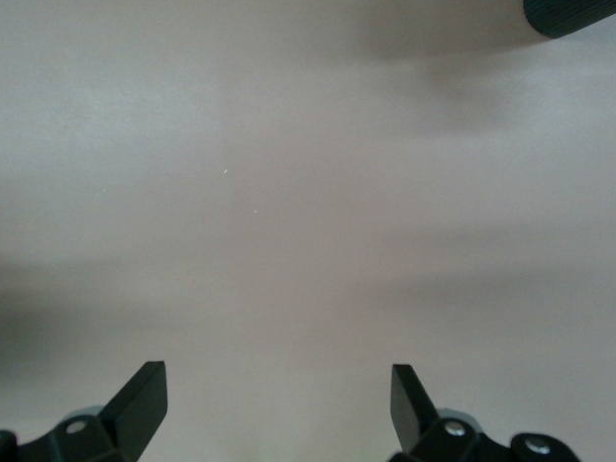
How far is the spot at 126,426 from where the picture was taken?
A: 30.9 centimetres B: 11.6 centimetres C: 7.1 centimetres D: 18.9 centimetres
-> B
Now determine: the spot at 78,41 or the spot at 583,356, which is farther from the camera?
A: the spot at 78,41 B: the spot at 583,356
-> B
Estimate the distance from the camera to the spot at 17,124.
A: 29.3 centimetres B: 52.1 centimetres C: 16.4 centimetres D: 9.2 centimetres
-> B
